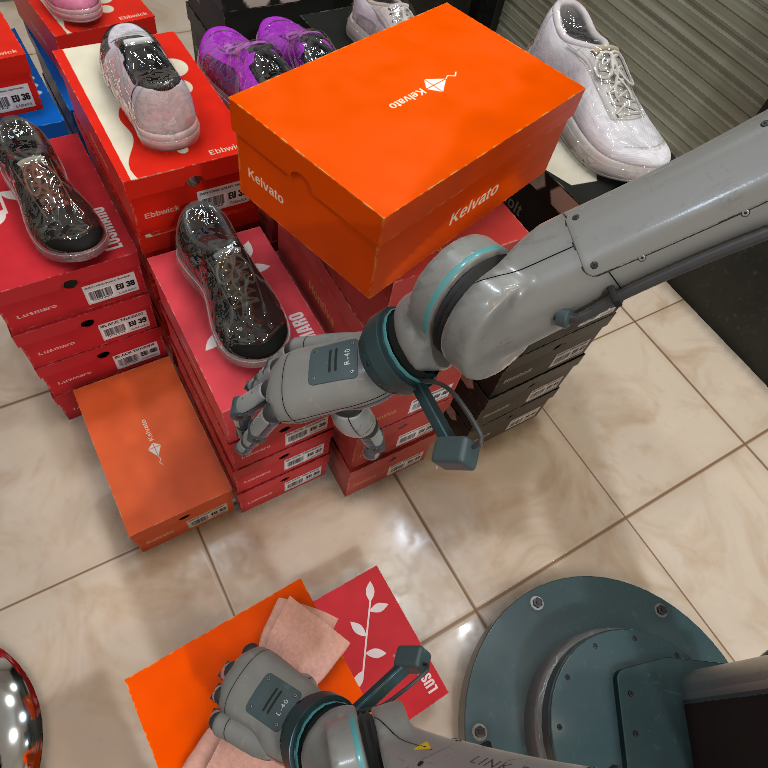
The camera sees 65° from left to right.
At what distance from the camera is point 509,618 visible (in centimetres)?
109.6

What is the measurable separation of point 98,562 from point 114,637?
138 millimetres

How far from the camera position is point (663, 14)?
5.099 ft

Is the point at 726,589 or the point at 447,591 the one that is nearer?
the point at 447,591

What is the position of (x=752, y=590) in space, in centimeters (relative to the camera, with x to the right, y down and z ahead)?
(76.3, 42.7, 123.9)

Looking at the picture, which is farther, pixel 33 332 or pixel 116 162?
pixel 33 332

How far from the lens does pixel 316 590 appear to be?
3.673 feet

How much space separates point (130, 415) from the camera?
3.719 feet

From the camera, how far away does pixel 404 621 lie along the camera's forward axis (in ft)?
3.367

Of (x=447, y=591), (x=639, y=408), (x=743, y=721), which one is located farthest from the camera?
(x=639, y=408)

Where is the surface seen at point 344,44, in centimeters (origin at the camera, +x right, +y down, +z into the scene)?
(-7.6, -65.6, 115.6)

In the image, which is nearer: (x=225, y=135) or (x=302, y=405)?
(x=302, y=405)

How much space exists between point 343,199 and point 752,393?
4.504 ft

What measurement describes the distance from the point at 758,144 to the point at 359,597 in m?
0.915

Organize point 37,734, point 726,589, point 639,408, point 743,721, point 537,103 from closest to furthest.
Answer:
1. point 537,103
2. point 743,721
3. point 37,734
4. point 726,589
5. point 639,408

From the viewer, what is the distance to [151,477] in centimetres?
107.6

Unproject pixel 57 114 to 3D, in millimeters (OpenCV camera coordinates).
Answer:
(-633, -522, 1161)

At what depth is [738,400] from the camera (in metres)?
1.498

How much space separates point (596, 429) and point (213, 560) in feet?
2.912

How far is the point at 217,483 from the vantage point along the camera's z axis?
42.81 inches

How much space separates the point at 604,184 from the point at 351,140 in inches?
16.30

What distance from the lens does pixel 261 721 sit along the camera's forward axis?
0.486 m

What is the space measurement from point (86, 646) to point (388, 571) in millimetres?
540
